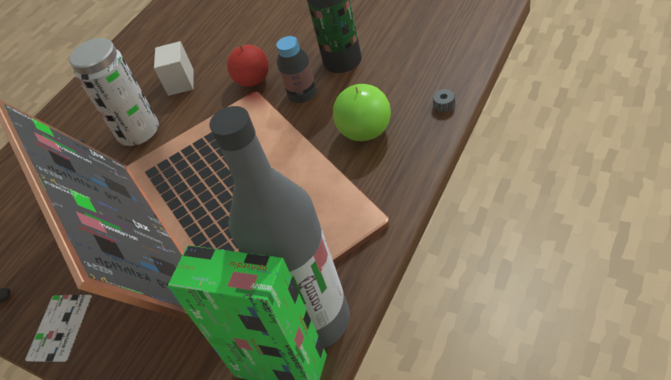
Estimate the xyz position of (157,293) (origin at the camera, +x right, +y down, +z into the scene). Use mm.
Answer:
(-173, 101, 609)

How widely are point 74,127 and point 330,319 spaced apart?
1.909ft

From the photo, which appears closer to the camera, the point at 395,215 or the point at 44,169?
the point at 44,169

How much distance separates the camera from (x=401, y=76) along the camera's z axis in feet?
2.989

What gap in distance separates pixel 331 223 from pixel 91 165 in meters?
0.305

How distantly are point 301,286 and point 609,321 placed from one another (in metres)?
1.146

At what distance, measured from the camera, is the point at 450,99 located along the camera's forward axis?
0.838 m

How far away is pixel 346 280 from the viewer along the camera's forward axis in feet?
2.317

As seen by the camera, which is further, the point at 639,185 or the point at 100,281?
the point at 639,185

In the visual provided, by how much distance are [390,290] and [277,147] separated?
10.47 inches

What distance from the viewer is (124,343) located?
709 millimetres

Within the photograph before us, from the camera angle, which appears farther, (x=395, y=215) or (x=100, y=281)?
(x=395, y=215)

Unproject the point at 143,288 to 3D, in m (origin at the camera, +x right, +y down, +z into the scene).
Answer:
(-0.182, 0.094, 0.594)

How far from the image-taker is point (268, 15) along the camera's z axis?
107.7 centimetres

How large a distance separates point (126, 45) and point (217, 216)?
478 mm

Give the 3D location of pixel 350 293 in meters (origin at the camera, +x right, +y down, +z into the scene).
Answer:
(0.016, 0.115, 0.695)

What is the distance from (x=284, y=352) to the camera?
1.849 feet

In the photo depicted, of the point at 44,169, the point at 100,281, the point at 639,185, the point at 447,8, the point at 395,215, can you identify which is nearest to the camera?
the point at 100,281

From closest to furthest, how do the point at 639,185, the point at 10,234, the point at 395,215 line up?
the point at 395,215 → the point at 10,234 → the point at 639,185

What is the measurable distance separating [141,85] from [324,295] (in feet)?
1.922

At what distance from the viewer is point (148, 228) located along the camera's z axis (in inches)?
29.04

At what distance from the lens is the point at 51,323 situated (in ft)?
2.442

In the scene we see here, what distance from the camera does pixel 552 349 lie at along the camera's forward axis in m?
1.451
